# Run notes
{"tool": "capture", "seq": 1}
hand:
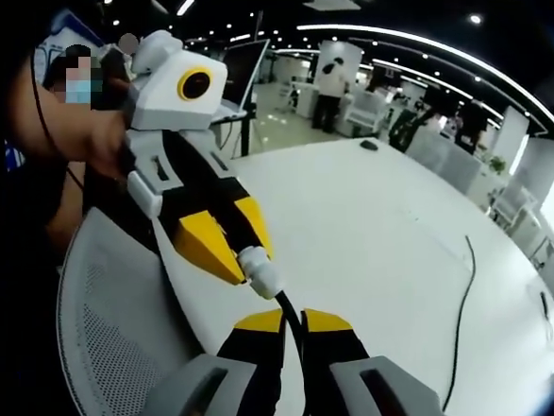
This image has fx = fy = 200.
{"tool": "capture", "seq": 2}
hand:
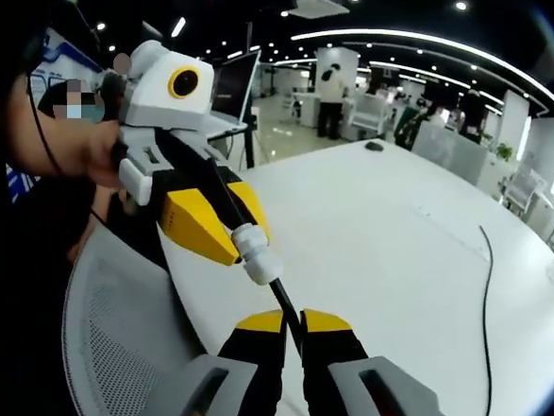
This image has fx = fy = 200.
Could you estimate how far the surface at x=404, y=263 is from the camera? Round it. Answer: approximately 13 inches
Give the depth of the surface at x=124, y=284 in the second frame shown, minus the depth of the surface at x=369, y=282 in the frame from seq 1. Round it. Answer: -5 inches
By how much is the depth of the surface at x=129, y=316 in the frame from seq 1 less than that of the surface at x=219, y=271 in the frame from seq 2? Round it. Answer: 6 inches
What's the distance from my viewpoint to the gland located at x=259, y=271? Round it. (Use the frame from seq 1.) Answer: approximately 4 inches
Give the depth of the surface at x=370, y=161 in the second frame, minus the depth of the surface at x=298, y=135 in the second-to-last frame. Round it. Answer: -92 inches
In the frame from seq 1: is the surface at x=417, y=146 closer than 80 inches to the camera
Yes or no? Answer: yes
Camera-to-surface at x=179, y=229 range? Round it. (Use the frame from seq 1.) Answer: approximately 4 inches
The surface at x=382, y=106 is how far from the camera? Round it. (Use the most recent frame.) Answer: approximately 88 inches
